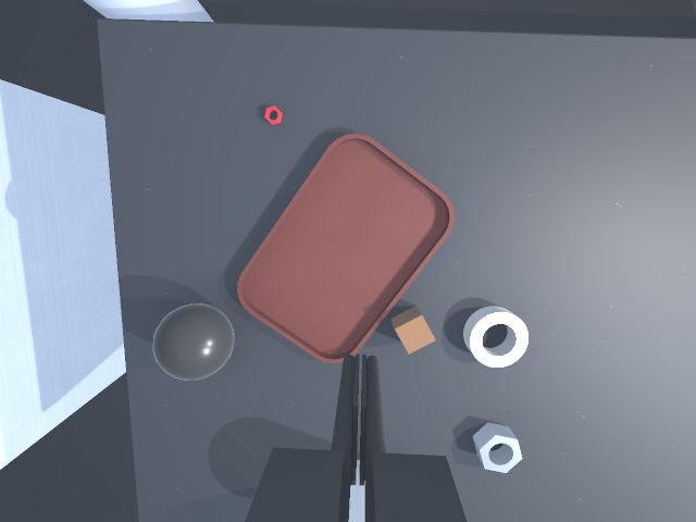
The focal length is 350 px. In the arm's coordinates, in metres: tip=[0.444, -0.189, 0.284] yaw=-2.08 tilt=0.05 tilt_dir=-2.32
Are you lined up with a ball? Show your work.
Ball: at (193, 342)
Where the gripper would land: (352, 266)
Offset right in the picture ≈ -0.128 m
Offset up in the picture ≈ -0.052 m
Picture right, in the arm's axes = (cos(yaw), sin(yaw)) = (cos(-2.08), sin(-2.08)) = (-0.487, -0.873)
Picture up, in the arm's axes = (-sin(yaw), cos(yaw)) = (0.873, -0.487)
Move = offset right × picture right + offset up × picture up = -0.128 × (-0.487, -0.873) + (-0.052) × (0.873, -0.487) = (0.017, 0.137) m
Target = tip + move = (0.444, -0.189) + (0.017, 0.137) = (0.461, -0.052) m
Distance to move = √(0.017² + 0.137²) = 0.138 m
Lined up (within 0.02 m)? 0.138 ≥ 0.02, so no
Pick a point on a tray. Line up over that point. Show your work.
Tray: at (345, 249)
Where the gripper would land: (352, 266)
Offset right in the picture ≈ -0.007 m
Offset up in the picture ≈ 0.017 m
Picture right, in the arm's axes = (cos(yaw), sin(yaw)) = (cos(-2.08), sin(-2.08)) = (-0.487, -0.873)
Picture up, in the arm's axes = (-sin(yaw), cos(yaw)) = (0.873, -0.487)
Move = offset right × picture right + offset up × picture up = -0.007 × (-0.487, -0.873) + 0.017 × (0.873, -0.487) = (0.018, -0.002) m
Target = tip + move = (0.444, -0.189) + (0.018, -0.002) = (0.462, -0.191) m
Distance to move = √(0.018² + (-0.002)²) = 0.018 m
Lined up to begin with (within 0.02 m)? 0.018 < 0.02, so yes
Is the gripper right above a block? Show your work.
Block: at (412, 330)
Where the gripper would land: (352, 266)
Offset right in the picture ≈ 0.055 m
Offset up in the picture ≈ -0.052 m
Picture right, in the arm's axes = (cos(yaw), sin(yaw)) = (cos(-2.08), sin(-2.08)) = (-0.487, -0.873)
Picture up, in the arm's axes = (-sin(yaw), cos(yaw)) = (0.873, -0.487)
Move = offset right × picture right + offset up × picture up = 0.055 × (-0.487, -0.873) + (-0.052) × (0.873, -0.487) = (-0.072, -0.023) m
Target = tip + move = (0.444, -0.189) + (-0.072, -0.023) = (0.372, -0.212) m
Distance to move = √((-0.072)² + (-0.023)²) = 0.076 m
Lined up (within 0.02 m)? 0.076 ≥ 0.02, so no
